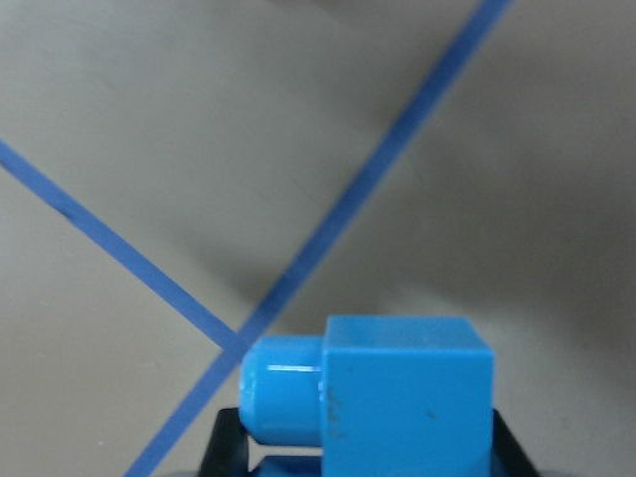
From the camera, how far is the spot at pixel (365, 160)?
A. 11 centimetres B. 23 centimetres C. 48 centimetres D. 5 centimetres
B
Between the spot at pixel (236, 124) and the spot at pixel (254, 406), what's closest to the camera?
A. the spot at pixel (236, 124) B. the spot at pixel (254, 406)
B
How far does the spot at pixel (444, 67) sit from the spot at pixel (92, 103)?
A. 8 centimetres B. 4 centimetres C. 28 centimetres D. 15 centimetres
D
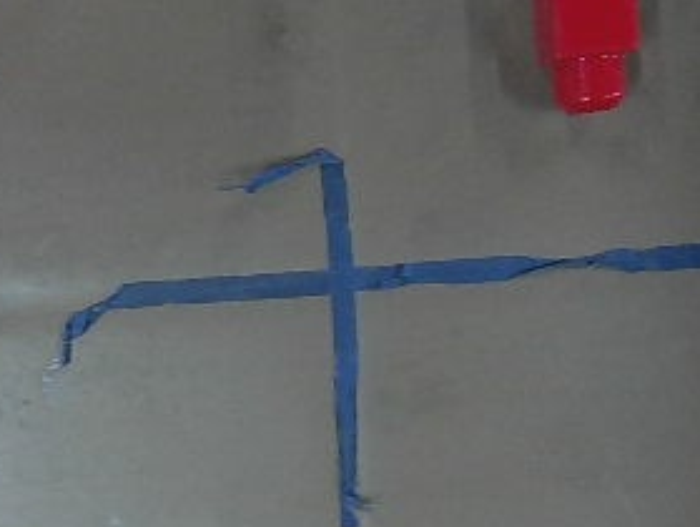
From the camera, how far is the spot at pixel (355, 66)?
A. 46 centimetres B. 15 centimetres C. 81 centimetres D. 27 centimetres
A
How far does the spot at pixel (407, 360) sit from the spot at pixel (355, 66)?
A. 12 centimetres B. 19 centimetres C. 32 centimetres
A
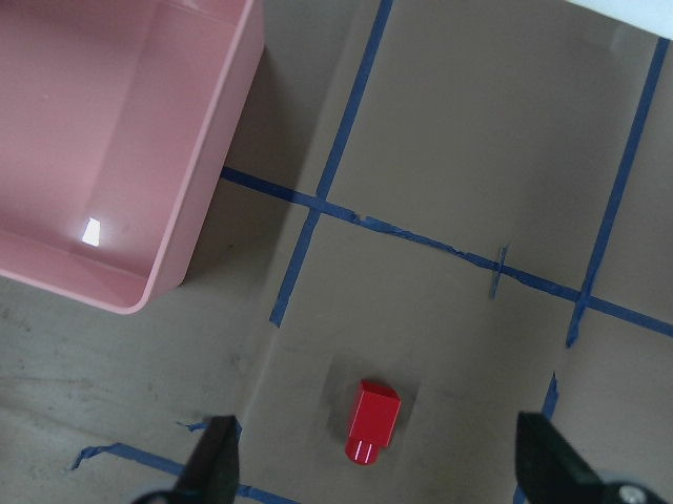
From the camera, how far is the spot at pixel (198, 450)?
A. 8 centimetres B. 13 centimetres
B
How far does the spot at pixel (638, 328) sit from the spot at pixel (198, 450)?
A. 22 centimetres B. 40 centimetres
B
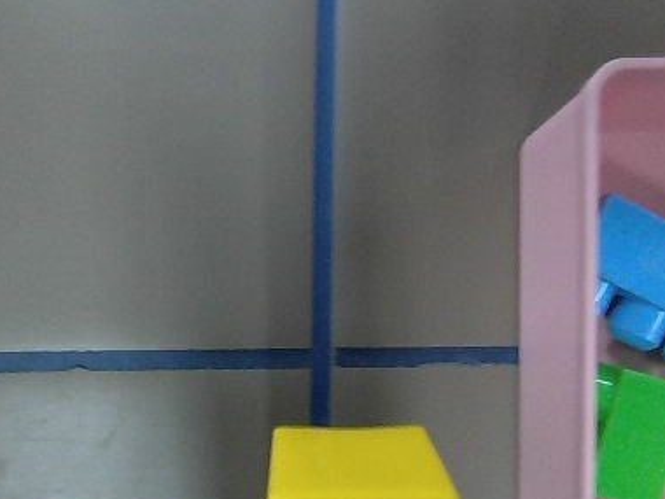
From the camera, how far is the spot at pixel (223, 328)?
A. 122 centimetres B. 70 centimetres C. 40 centimetres D. 23 centimetres
C
How far does the spot at pixel (223, 328) sit from the spot at pixel (581, 498)?
A. 18 centimetres B. 38 centimetres
A
